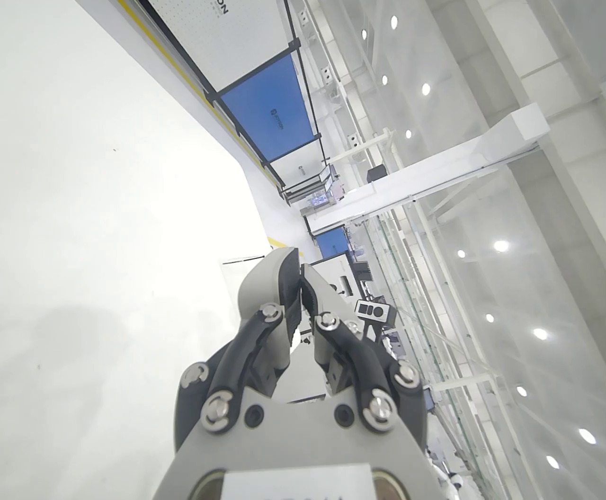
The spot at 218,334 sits 0.31m from the camera.
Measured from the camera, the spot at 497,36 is 2.21m away.
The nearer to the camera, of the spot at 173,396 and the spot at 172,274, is the spot at 173,396.
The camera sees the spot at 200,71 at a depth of 1.73m.
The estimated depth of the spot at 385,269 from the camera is 5.08m.
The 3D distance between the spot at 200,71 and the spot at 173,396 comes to 2.40m.
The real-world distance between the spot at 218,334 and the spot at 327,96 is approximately 6.06m.
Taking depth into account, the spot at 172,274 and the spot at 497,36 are 3.98m apart.
